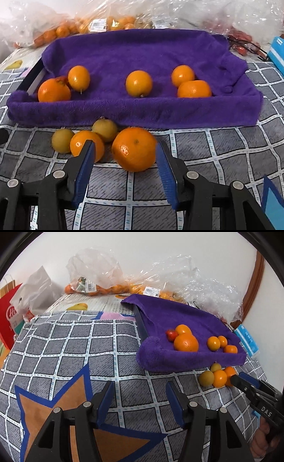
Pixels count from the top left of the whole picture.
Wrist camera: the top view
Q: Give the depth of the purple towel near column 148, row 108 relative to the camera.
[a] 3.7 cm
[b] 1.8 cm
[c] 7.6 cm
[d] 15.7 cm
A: [d] 15.7 cm
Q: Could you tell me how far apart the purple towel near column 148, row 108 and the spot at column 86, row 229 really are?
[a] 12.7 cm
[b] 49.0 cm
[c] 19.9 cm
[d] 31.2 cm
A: [a] 12.7 cm
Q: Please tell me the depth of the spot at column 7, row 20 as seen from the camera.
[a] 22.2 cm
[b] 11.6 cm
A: [a] 22.2 cm
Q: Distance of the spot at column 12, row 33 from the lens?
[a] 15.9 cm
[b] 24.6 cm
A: [b] 24.6 cm
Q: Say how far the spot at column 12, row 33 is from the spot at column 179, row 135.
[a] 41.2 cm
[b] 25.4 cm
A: [a] 41.2 cm
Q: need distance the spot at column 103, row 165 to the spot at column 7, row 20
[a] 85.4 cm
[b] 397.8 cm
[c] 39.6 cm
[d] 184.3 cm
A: [c] 39.6 cm
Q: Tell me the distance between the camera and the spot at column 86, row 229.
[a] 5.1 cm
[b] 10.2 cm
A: [b] 10.2 cm
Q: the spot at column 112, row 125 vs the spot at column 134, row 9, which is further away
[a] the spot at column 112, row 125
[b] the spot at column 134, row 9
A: [b] the spot at column 134, row 9
